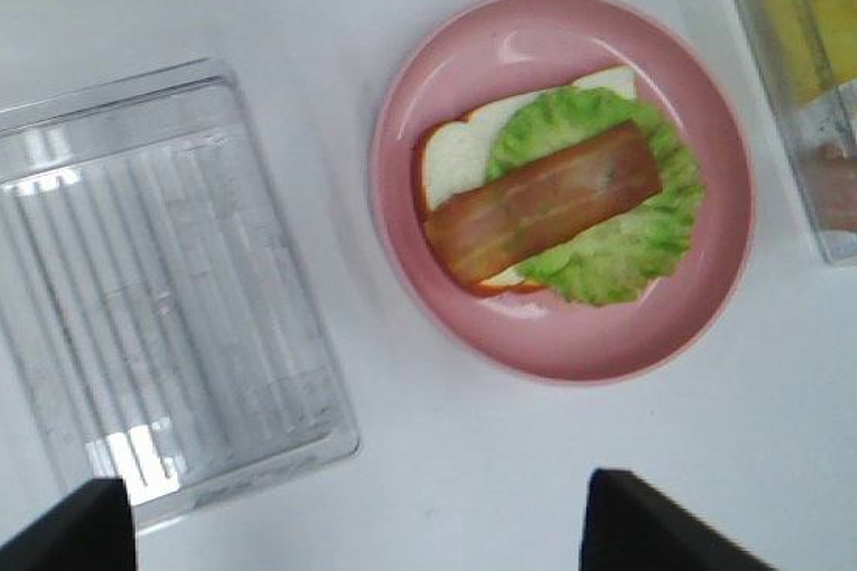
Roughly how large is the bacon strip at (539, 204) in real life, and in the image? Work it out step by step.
True size ≈ 12.3 cm
Opposite edges: (436, 253), (650, 153)
Size in pixels = √((650 − 436)² + (253 − 153)²) = 236 px
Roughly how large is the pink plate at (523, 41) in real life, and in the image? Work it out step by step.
True size ≈ 20.8 cm
Opposite edges: (453, 18), (675, 352)
Size in pixels = √((675 − 453)² + (352 − 18)²) = 401 px
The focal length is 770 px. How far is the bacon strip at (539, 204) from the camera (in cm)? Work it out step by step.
Depth = focal length × true size / size in pixels = 770 × 12.3 / 236 = 40.1 cm
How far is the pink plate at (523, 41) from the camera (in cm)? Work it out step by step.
Depth = focal length × true size / size in pixels = 770 × 20.8 / 401 = 39.9 cm
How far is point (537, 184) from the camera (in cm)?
39.0
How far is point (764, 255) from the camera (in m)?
0.449
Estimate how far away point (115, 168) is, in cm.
38.8
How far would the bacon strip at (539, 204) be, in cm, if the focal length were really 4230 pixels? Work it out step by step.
Depth = focal length × true size / size in pixels = 4230 × 12.3 / 236 = 220.5 cm
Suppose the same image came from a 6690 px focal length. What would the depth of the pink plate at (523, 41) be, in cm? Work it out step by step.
Depth = focal length × true size / size in pixels = 6690 × 20.8 / 401 = 347.0 cm
